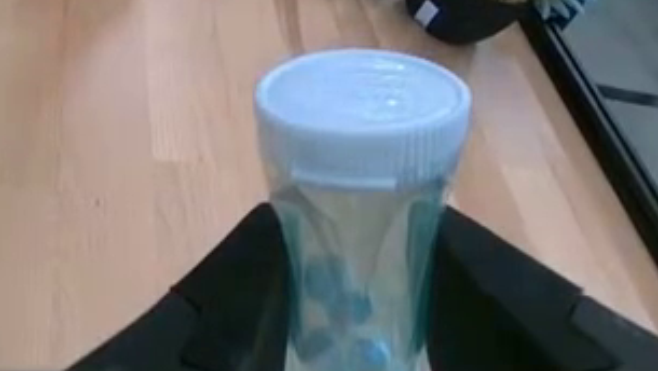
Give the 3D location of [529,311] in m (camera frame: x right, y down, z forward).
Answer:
(0.021, 0.013, 0.075)

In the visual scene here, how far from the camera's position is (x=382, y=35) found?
1.707 ft

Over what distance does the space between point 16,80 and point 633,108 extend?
2431mm

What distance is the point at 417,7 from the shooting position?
0.533 metres

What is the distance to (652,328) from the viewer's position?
44.0cm

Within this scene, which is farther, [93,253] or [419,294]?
[93,253]

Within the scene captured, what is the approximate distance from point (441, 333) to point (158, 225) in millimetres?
256

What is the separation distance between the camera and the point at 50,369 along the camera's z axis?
273 millimetres

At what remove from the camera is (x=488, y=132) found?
0.499m

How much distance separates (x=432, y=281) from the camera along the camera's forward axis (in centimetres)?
9.8

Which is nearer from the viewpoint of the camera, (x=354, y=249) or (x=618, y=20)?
(x=354, y=249)

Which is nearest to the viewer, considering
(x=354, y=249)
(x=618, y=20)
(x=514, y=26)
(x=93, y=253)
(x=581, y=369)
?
(x=581, y=369)

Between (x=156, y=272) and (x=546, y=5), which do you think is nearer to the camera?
(x=156, y=272)

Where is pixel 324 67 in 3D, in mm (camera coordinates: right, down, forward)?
(-1, -16, 91)

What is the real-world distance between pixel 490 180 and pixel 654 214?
123mm

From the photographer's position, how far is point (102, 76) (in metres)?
0.377

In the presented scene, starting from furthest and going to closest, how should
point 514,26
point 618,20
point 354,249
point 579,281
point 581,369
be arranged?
point 618,20 > point 514,26 > point 579,281 > point 354,249 > point 581,369

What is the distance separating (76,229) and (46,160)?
4.1cm

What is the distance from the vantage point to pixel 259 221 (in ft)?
0.329

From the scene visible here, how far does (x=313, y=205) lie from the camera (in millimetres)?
86

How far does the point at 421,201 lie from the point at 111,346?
40mm

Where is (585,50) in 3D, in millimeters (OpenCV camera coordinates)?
(939, -498, 2574)

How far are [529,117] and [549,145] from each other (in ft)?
0.092
